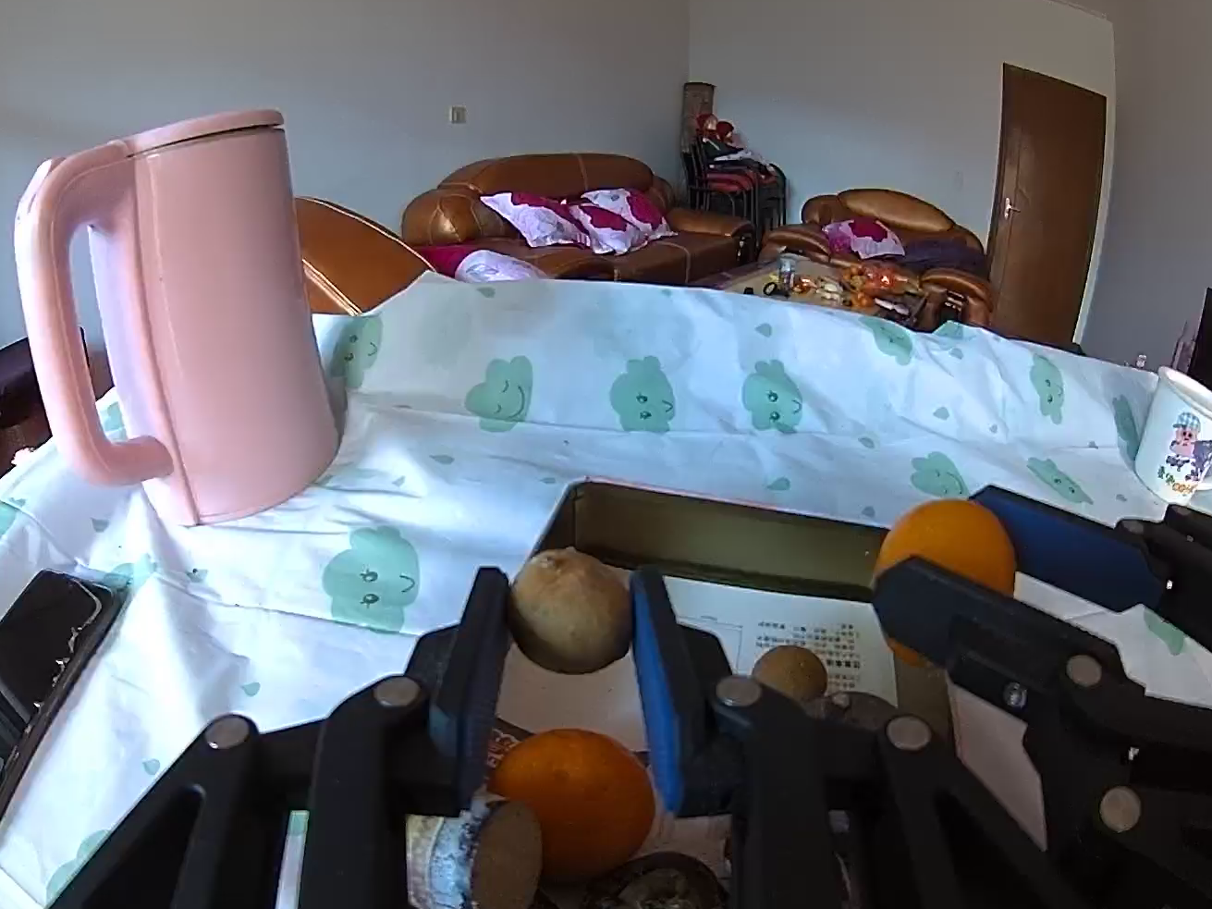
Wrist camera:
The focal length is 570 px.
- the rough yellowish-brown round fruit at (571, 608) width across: 2 cm.
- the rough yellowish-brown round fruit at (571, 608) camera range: 11 cm.
